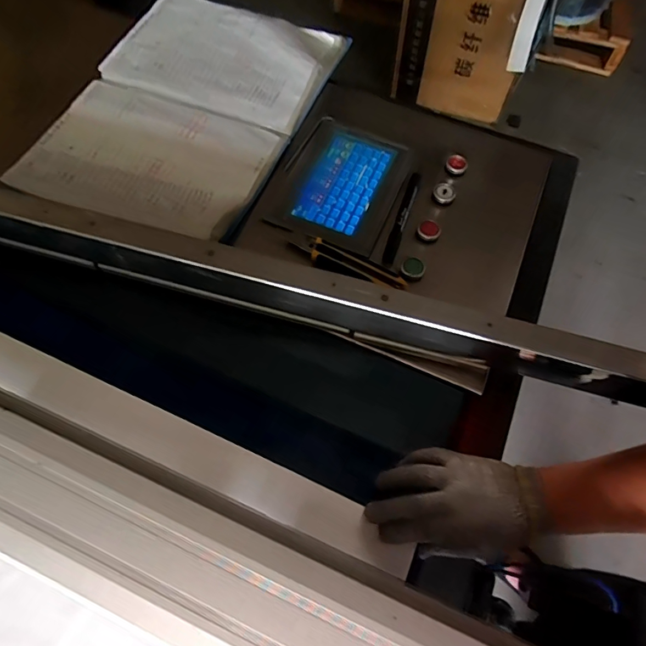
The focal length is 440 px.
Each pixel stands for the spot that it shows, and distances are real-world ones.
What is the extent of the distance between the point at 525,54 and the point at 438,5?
1.029 ft

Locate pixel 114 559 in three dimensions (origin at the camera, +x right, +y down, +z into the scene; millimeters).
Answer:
(-136, 154, 297)

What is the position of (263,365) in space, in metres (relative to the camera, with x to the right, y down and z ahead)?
(-0.063, 0.045, 0.475)

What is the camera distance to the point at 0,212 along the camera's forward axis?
0.449 m

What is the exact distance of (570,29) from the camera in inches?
64.34

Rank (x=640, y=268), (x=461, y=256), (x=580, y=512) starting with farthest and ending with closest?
(x=640, y=268) → (x=461, y=256) → (x=580, y=512)

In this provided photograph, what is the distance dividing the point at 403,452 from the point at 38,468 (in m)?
0.308

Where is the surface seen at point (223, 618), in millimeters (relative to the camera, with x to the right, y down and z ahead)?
(-61, 184, 281)

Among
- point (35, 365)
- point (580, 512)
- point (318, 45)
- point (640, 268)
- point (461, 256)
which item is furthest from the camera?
point (640, 268)

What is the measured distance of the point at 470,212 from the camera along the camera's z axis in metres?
0.556

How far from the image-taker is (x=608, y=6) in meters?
1.636

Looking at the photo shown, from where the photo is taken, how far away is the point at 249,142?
0.592 m

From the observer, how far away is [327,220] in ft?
1.809

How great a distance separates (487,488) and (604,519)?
0.306ft

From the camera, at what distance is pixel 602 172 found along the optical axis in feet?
4.891

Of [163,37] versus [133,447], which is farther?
[163,37]

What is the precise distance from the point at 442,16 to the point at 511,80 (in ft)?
1.000

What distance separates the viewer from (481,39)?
54.25 inches

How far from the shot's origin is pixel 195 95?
24.79 inches

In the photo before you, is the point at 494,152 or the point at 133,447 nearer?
the point at 133,447

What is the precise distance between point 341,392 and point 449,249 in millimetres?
223

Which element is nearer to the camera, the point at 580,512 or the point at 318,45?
the point at 580,512

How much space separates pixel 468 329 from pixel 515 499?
0.518 feet
